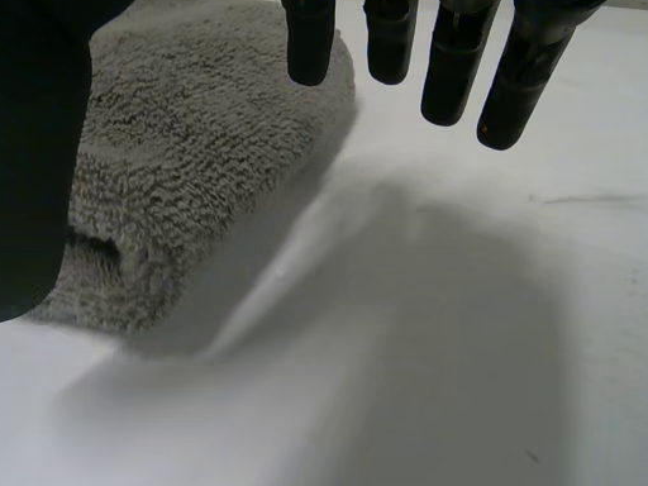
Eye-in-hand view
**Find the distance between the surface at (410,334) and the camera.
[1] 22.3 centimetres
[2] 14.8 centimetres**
2

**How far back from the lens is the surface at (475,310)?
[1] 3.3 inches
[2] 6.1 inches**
2

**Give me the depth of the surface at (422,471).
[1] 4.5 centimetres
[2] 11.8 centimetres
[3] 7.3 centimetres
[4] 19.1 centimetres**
2

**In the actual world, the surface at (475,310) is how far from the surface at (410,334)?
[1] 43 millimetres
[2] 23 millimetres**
2

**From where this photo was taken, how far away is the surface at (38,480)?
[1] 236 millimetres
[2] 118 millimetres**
2

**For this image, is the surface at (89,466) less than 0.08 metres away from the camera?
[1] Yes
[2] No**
2

